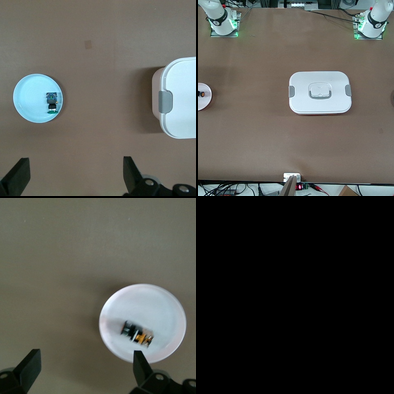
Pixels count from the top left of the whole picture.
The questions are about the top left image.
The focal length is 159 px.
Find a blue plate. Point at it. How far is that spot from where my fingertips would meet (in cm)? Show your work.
Where the fingertips would meet: pixel (77, 159), depth: about 16.4 cm
Blue plate: pixel (26, 98), depth: about 60.1 cm
Forward = object depth - fingertip depth = 60.1 - 16.4 = 43.7 cm
Right of the fingertips: about -22.1 cm
Down from the fingertips: about -6.7 cm
Distance = sqrt(forward^2 + right^2 + down^2) = sqrt(43.7^2 + (-22.1)^2 + (-6.7)^2) = 49.4 cm
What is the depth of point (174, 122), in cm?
46.0
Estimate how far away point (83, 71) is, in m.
0.587
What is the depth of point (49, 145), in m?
0.636
